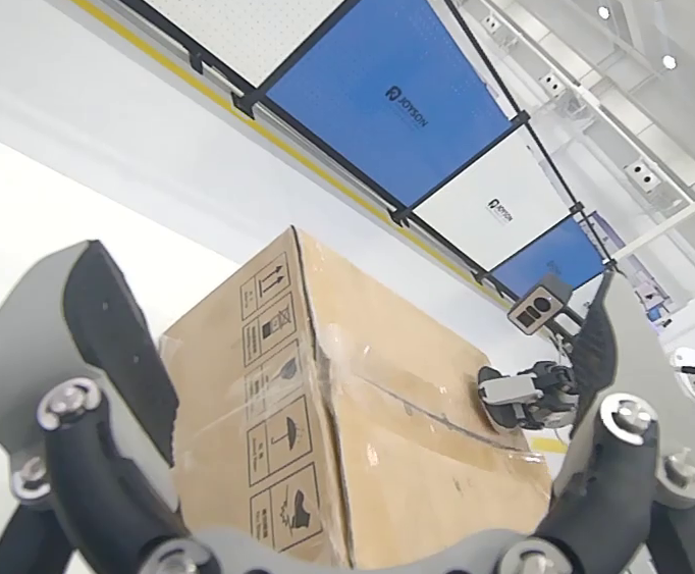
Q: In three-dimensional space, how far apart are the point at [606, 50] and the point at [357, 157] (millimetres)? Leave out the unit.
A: 7345
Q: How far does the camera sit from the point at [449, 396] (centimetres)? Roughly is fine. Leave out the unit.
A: 41
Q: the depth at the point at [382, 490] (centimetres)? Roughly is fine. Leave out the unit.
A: 26
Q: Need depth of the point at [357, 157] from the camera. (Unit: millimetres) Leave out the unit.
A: 2970
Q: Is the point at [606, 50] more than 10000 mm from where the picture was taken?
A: No.
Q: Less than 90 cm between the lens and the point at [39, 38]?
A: No.
